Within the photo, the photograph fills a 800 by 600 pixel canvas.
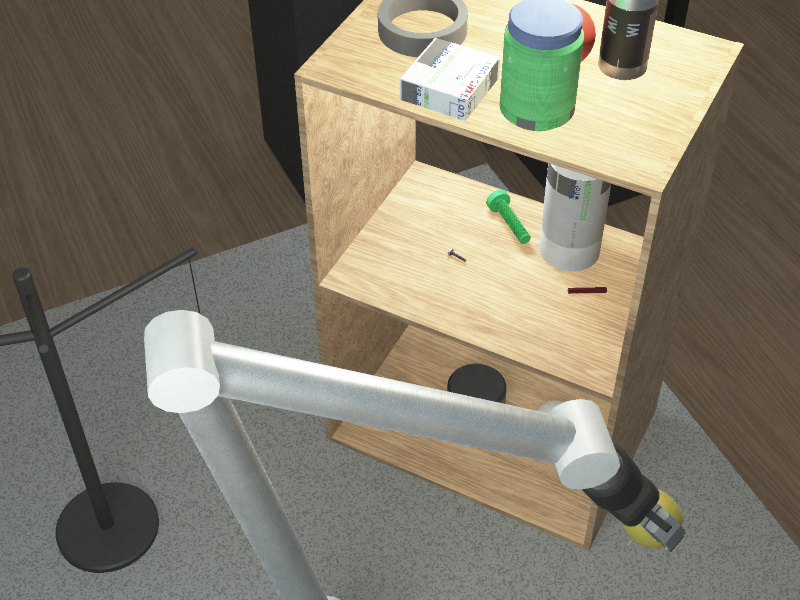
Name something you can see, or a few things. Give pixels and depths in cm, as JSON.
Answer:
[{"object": "box", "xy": [449, 79], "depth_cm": 121.6}]

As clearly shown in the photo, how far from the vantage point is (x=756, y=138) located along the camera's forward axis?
320.5 cm

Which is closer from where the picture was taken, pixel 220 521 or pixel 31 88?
pixel 220 521

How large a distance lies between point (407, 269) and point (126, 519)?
51.5 cm

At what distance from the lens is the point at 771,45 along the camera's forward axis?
3.480m

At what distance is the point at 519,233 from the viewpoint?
1526 millimetres

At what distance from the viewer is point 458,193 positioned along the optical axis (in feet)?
5.274

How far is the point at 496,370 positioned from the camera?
176.9 cm

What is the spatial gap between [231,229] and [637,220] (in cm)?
99.6

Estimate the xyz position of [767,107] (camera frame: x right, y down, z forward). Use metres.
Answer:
(0.990, -0.519, 3.292)

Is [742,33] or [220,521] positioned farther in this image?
[742,33]

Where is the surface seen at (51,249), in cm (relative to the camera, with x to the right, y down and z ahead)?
(-84.1, -12.2, 294.6)

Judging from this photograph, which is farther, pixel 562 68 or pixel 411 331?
pixel 411 331

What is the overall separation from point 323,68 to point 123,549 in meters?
0.716

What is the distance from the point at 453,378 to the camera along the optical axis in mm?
1756

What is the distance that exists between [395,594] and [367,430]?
0.258 m

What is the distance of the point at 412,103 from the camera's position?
1231mm

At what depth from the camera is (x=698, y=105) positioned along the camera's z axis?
122.8cm
